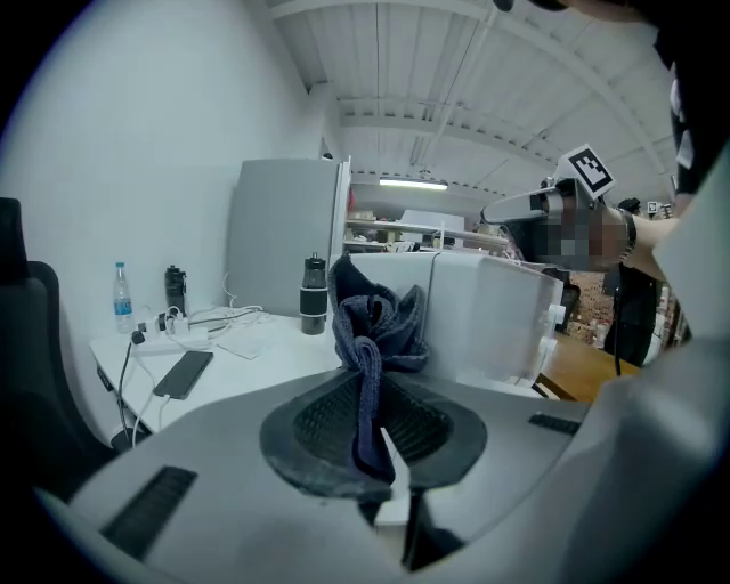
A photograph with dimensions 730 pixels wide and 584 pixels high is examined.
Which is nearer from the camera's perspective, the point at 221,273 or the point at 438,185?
the point at 221,273

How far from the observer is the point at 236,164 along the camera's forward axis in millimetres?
697

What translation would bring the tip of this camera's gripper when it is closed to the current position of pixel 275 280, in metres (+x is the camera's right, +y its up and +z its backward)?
(-0.424, 0.085, -0.630)

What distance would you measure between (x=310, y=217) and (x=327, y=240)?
0.430 ft

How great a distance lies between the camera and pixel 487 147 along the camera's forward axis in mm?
1625

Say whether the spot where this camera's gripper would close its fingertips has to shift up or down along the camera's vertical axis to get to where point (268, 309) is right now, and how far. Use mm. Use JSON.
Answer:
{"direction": "down", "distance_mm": 54}

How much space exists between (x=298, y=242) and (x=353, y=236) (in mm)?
2757

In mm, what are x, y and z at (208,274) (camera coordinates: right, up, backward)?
(-762, 61, -662)

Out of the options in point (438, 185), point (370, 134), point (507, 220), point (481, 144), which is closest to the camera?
point (507, 220)

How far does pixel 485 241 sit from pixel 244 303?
435.2 cm

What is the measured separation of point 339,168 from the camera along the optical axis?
70.7cm

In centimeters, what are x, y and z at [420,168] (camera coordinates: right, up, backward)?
(100.6, 220.3, -275.2)

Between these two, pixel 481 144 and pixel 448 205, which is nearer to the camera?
pixel 481 144

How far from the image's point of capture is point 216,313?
615 mm

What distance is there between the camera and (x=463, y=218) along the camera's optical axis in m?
3.430

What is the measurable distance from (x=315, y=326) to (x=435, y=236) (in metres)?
3.538

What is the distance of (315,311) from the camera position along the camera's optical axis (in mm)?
548

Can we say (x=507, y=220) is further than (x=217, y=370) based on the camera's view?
No

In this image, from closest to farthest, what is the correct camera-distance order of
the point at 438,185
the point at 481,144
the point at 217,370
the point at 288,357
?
the point at 217,370 → the point at 288,357 → the point at 481,144 → the point at 438,185

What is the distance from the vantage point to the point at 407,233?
150.55 inches

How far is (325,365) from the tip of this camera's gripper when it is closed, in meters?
0.341

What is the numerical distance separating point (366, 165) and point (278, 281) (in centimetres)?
320.5

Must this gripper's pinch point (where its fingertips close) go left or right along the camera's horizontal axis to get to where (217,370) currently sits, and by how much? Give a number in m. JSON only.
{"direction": "left", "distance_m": 0.348}

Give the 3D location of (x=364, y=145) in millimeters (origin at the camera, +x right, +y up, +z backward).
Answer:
(-24, 2259, -2297)

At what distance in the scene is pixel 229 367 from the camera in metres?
0.320

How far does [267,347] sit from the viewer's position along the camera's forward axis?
0.440 meters

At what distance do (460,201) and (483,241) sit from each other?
3.412 feet
